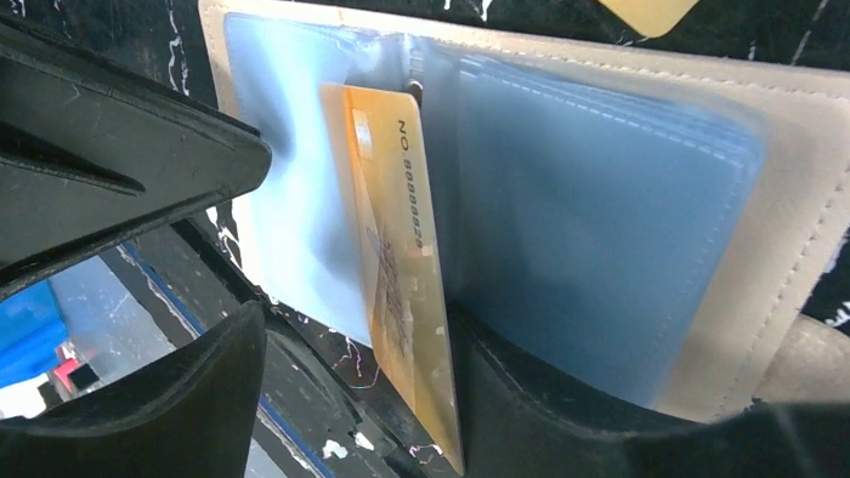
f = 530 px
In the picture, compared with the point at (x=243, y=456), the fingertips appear higher.
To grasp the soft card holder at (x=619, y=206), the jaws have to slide right.
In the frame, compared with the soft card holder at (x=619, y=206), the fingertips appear lower.
